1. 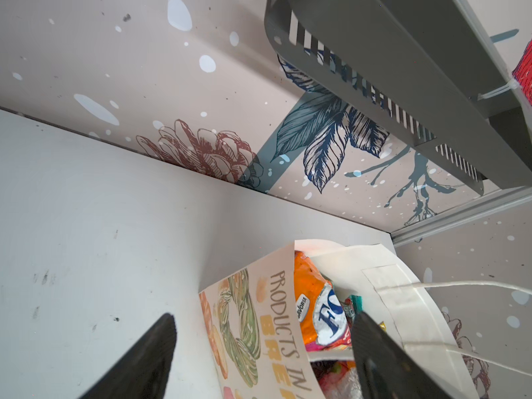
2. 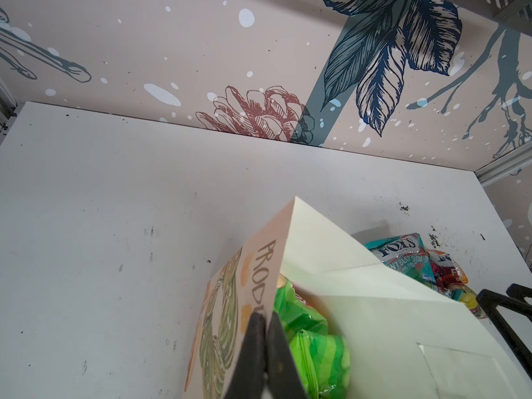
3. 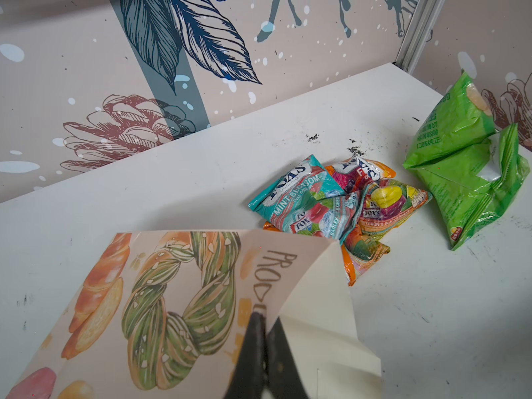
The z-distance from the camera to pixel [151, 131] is 47.6 cm.
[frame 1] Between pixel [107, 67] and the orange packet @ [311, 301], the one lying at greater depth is pixel [107, 67].
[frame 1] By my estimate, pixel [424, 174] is 56.9 cm from the camera.
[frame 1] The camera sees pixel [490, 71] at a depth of 28.9 cm.
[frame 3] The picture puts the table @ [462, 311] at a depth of 29.3 cm.
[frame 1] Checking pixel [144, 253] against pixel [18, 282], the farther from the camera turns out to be pixel [144, 253].
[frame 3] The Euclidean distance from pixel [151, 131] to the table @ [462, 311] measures 59.5 cm.
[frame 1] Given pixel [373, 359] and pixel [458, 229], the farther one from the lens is pixel [458, 229].
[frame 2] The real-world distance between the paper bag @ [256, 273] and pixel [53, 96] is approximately 51.6 cm.
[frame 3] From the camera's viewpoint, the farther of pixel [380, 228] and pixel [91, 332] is pixel [380, 228].
